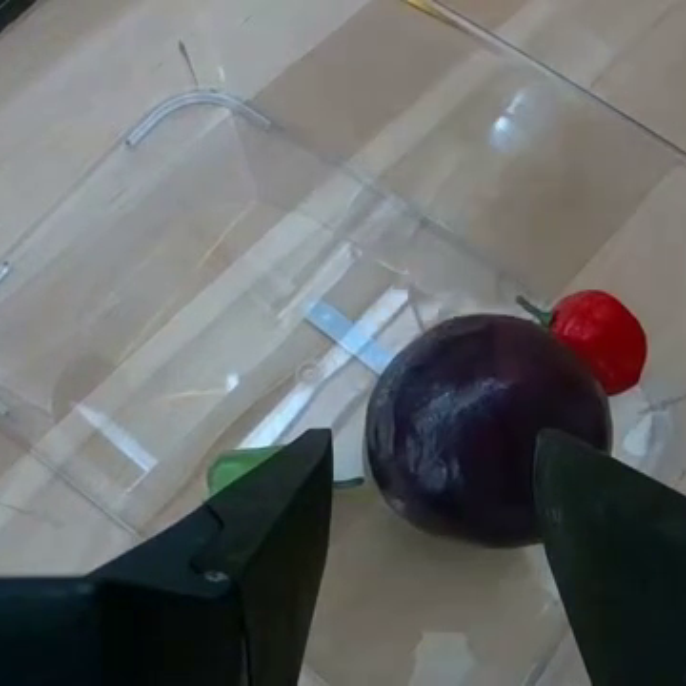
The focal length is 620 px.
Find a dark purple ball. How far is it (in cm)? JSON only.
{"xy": [488, 433], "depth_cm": 14.8}
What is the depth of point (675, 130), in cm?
24.8
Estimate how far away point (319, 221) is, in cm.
22.9
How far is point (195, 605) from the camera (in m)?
0.048
